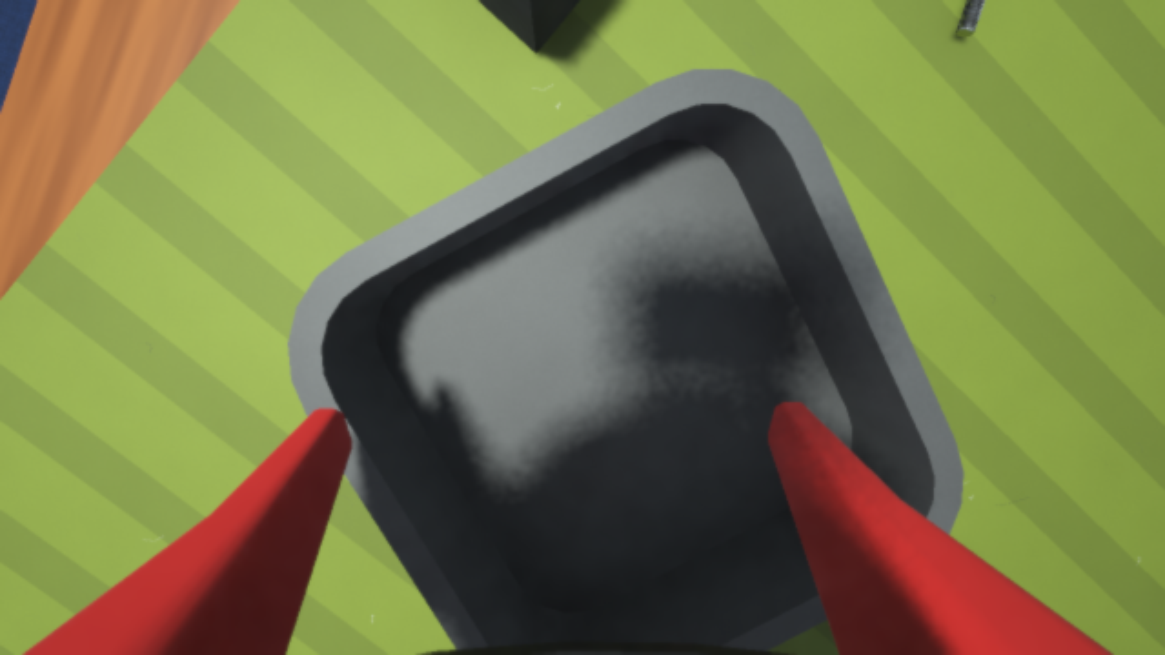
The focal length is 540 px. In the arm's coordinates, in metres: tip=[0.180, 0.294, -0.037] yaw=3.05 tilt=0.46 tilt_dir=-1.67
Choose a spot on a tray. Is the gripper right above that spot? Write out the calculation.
Tray: at (621, 375)
Where the gripper would land: (561, 373)
Error right in the picture ≈ 0.015 m
Error up in the picture ≈ -0.001 m
Picture right, in the arm's axes = (cos(yaw), sin(yaw)) = (cos(3.05), sin(3.05)) = (-0.996, 0.091)
Picture up, in the arm's axes = (-sin(yaw), cos(yaw)) = (-0.091, -0.996)
Move = error right × picture right + error up × picture up = 0.015 × (-0.996, 0.091) + (-0.001) × (-0.091, -0.996) = (-0.015, 0.002) m
Goal = tip + move = (0.180, 0.294) + (-0.015, 0.002) = (0.165, 0.296) m
Distance to move = √((-0.015)² + 0.002²) = 0.015 m
Lined up (within 0.02 m)? 0.015 < 0.02, so yes
